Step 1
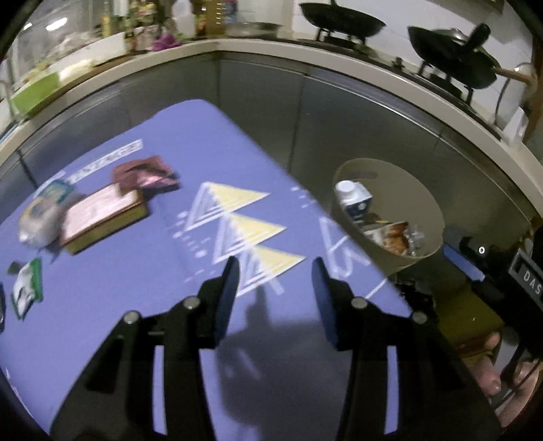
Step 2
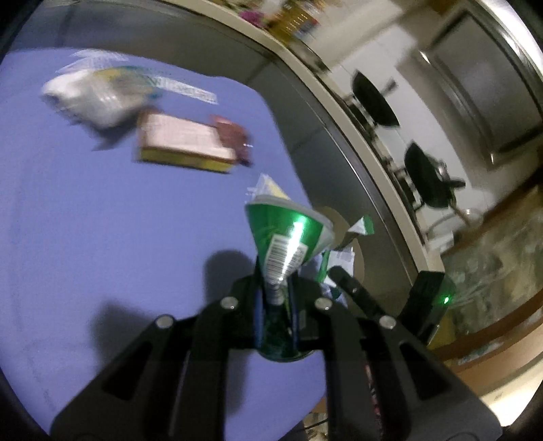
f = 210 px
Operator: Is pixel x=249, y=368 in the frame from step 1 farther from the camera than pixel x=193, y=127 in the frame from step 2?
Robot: No.
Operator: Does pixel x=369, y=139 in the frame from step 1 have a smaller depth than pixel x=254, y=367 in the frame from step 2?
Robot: No.
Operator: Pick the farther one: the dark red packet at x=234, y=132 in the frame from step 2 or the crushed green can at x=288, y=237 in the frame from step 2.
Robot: The dark red packet.
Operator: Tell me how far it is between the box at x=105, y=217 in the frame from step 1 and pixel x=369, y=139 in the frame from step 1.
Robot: Around 0.543 meters.
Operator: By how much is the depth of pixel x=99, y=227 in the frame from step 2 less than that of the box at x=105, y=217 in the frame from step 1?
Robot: 0.036 meters.
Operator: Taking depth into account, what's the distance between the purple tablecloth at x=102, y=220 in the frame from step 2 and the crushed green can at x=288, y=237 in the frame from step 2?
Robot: Around 0.155 meters.
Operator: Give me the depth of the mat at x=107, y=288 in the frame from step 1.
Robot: Around 0.145 meters.
